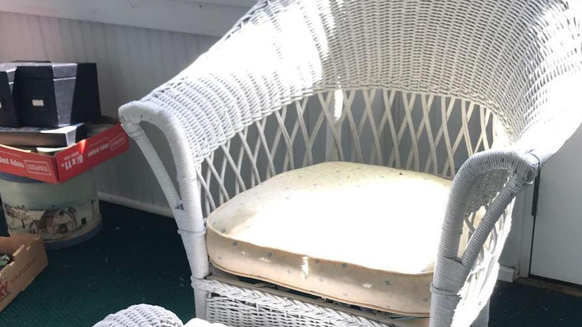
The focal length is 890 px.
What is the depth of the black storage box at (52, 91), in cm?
244.5
